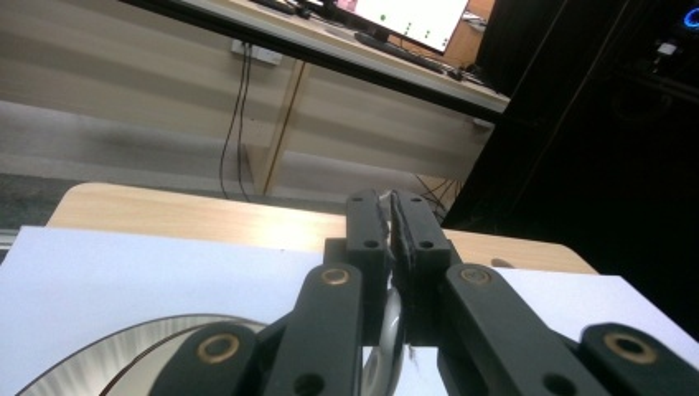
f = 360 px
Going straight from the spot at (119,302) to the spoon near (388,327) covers 0.240 m.
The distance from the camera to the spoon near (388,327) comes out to 0.080 m.
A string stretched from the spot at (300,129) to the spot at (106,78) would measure 0.669 m.
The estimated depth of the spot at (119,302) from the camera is 0.246 m.
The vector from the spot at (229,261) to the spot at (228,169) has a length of 1.363 m.
